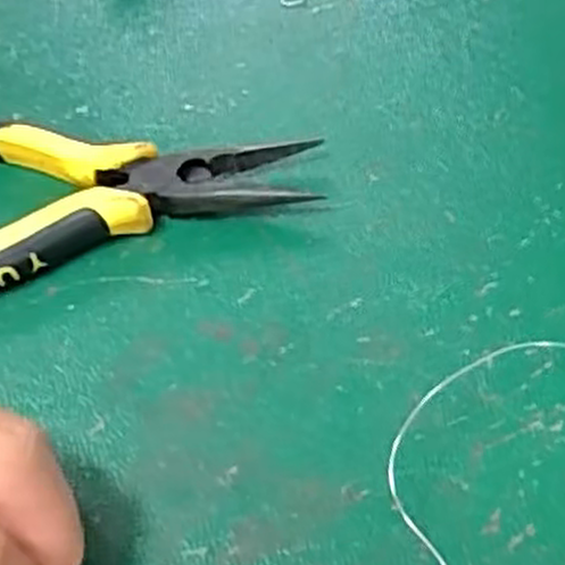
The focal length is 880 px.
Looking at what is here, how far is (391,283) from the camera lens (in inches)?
10.76

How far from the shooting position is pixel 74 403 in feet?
0.852

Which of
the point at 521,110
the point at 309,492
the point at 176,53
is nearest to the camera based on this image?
the point at 309,492

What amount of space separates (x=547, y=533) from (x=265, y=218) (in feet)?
0.454

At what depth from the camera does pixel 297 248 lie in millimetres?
289

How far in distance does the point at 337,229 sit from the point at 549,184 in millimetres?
74

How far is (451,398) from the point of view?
0.243 metres

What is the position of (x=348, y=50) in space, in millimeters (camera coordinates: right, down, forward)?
(27, -93, 353)

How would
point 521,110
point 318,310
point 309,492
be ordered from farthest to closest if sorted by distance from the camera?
point 521,110 → point 318,310 → point 309,492

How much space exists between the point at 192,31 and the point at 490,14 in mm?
126

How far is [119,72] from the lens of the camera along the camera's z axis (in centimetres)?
36.9

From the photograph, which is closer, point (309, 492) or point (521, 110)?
point (309, 492)

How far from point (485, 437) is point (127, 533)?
0.098 meters

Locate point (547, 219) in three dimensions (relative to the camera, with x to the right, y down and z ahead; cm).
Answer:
(8.7, -2.0, 28.1)

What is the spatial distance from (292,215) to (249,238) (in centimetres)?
1.6

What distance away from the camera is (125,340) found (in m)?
0.272

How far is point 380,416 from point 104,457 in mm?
77

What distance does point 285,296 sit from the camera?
277 millimetres

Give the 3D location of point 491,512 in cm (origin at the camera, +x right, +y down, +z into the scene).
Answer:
(5.4, 5.9, 22.0)

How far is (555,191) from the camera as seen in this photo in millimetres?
290

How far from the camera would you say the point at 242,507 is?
233 mm

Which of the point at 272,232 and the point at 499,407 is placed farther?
the point at 272,232

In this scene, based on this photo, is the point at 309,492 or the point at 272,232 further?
the point at 272,232
